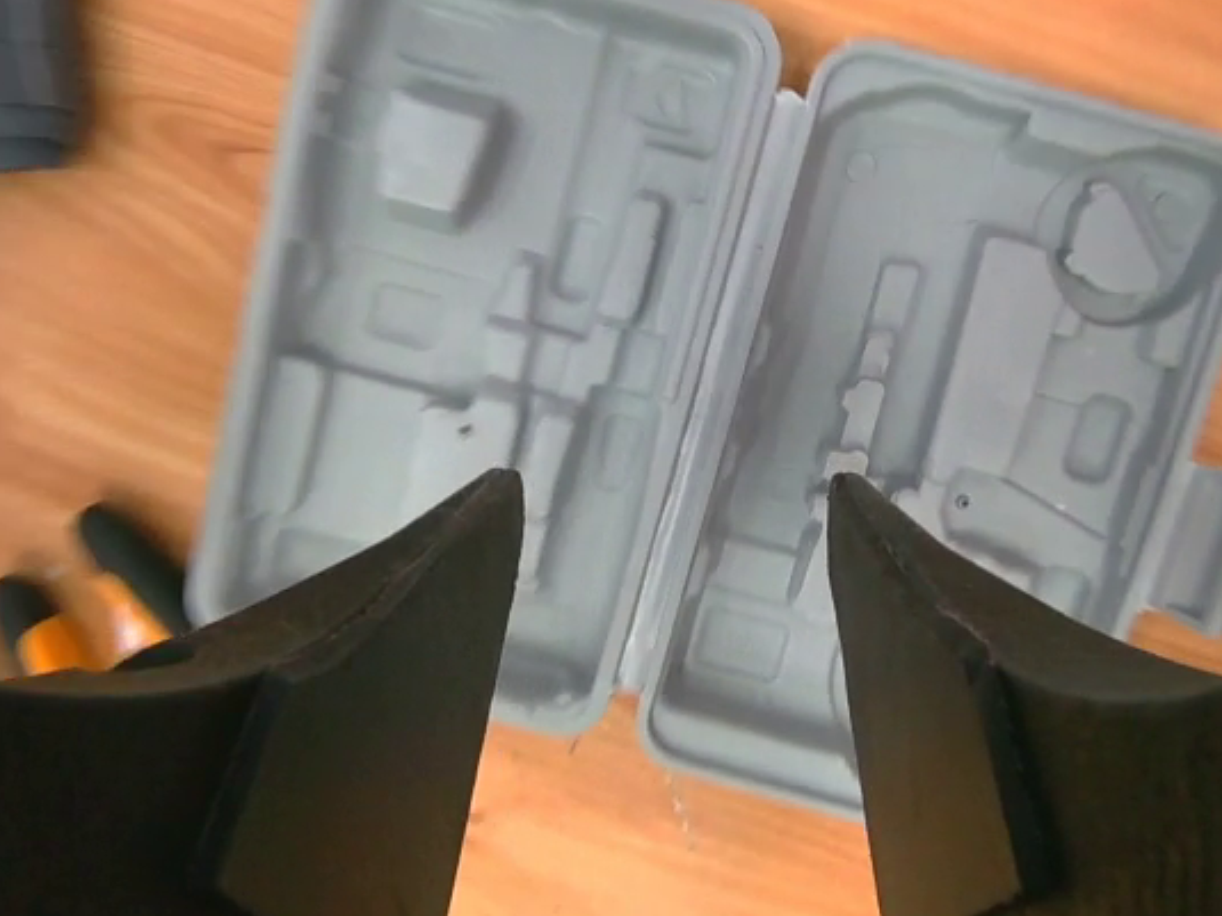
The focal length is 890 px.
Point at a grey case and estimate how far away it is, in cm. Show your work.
Pixel: (576, 256)
Edge pixels: (658, 756), (850, 46)
Size in pixels = √((850 - 658)² + (756 - 46)²) = 736 px
Actual size ≈ 19.7 cm
Distance = focal length × actual size / size in pixels = 890 × 19.7 / 736 = 23.8 cm
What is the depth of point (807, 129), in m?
0.233
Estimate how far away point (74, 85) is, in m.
0.238
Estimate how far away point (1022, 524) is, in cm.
24.4
